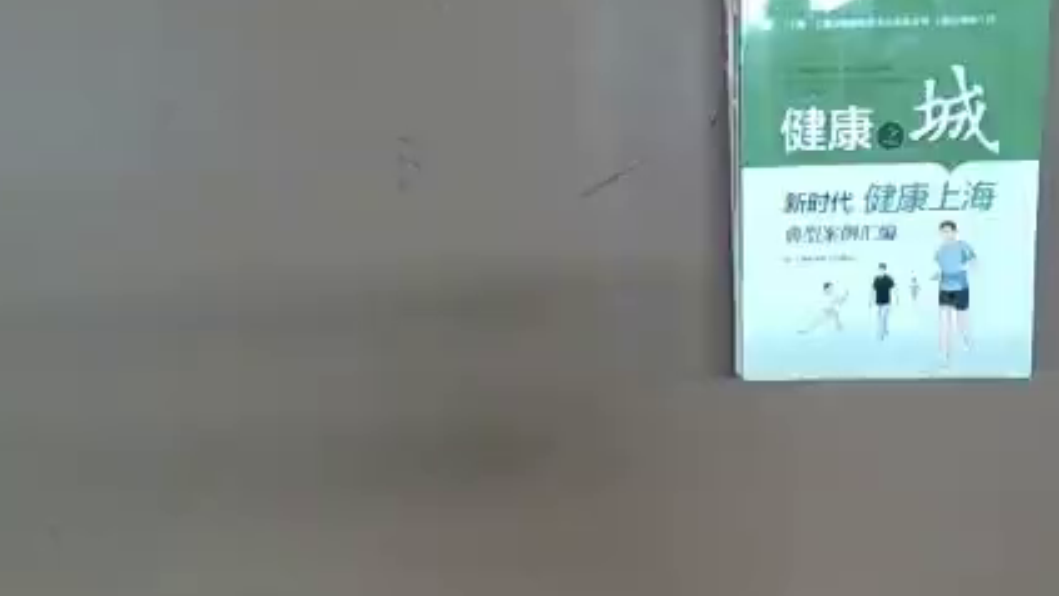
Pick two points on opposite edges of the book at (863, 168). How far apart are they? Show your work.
Physical span ~ 17.7 cm
Endpoints: (733, 170), (1038, 166)
Apparent span = sqrt((1038 - 733)**2 + (170 - 166)**2) = 305 px
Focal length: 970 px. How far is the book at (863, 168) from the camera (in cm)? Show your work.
Distance from the camera = focal length * physical span / apparent span = 970 * 17.7 / 305 = 56.3 cm
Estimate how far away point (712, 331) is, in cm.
62.2
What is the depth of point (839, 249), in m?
0.570
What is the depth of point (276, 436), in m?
0.644
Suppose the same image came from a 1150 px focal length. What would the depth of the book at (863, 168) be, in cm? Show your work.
Distance from the camera = focal length * physical span / apparent span = 1150 * 17.7 / 305 = 66.7 cm
